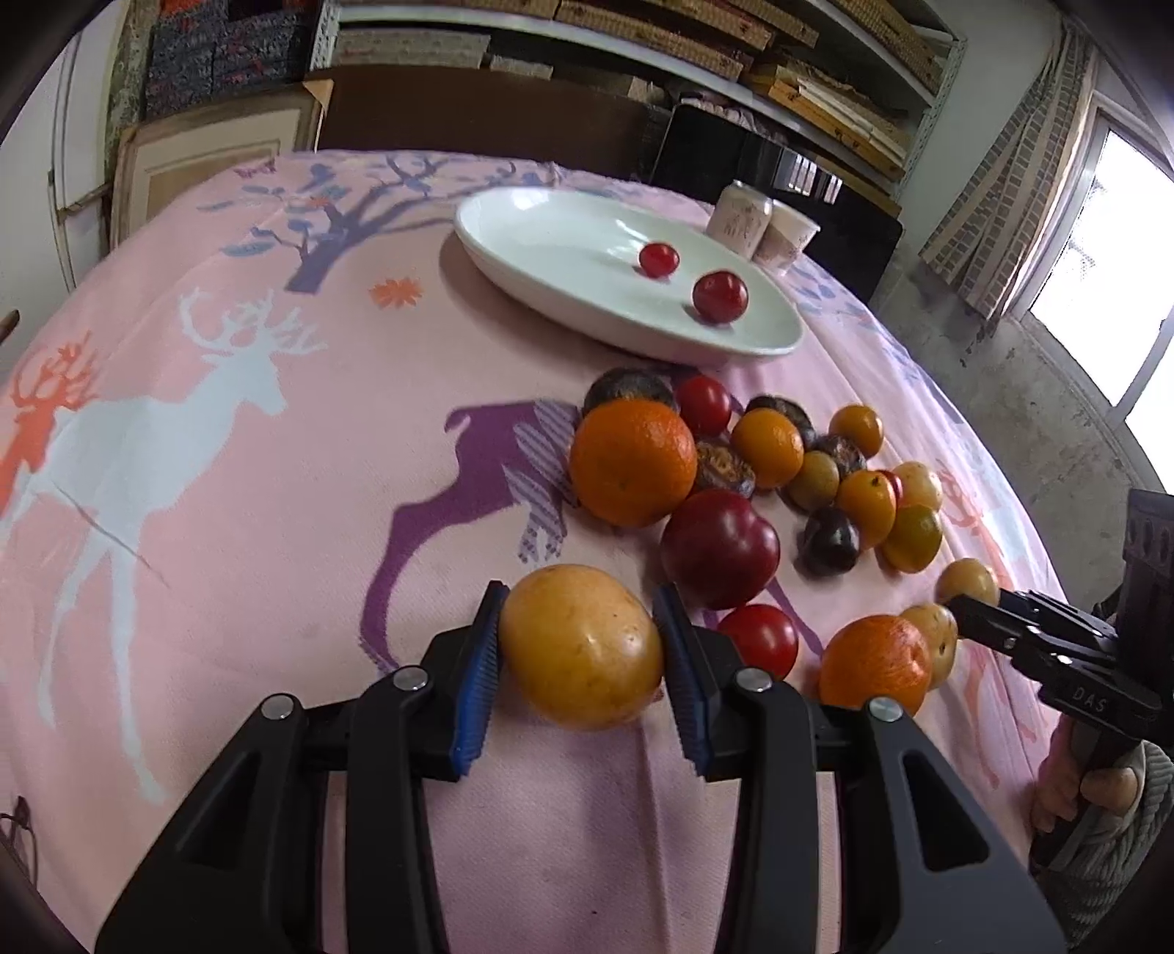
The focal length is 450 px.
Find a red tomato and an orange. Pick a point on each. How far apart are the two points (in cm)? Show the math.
Red tomato: pixel (760, 630), depth ≈ 12.7 cm
Orange: pixel (633, 452), depth ≈ 14.4 cm
Offset across the image ≈ 6.8 cm
Depth offset = 14.4 - 12.7 = 1.7 cm
Straight-line distance = √(offset across the image² + depth offset²) = √(6.8² + 1.7²) = 7.0 cm
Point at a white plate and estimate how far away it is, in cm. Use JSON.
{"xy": [564, 253], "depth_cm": 30.8}
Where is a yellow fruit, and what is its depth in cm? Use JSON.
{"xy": [580, 643], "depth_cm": 9.0}
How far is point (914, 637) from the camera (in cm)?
12.3
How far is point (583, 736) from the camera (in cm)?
11.6
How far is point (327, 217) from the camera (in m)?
0.277
